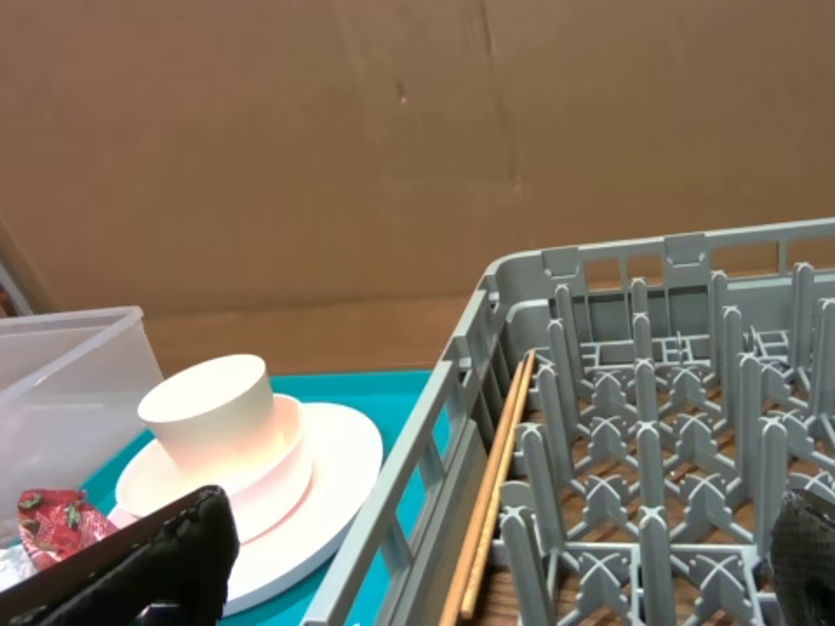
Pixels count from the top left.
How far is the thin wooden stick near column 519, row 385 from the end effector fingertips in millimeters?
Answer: 336
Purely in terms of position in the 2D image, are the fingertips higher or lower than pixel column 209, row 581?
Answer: higher
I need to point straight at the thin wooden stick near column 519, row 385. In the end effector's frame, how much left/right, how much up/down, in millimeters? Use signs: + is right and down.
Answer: (11, 159)
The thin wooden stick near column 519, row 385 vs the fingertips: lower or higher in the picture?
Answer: higher
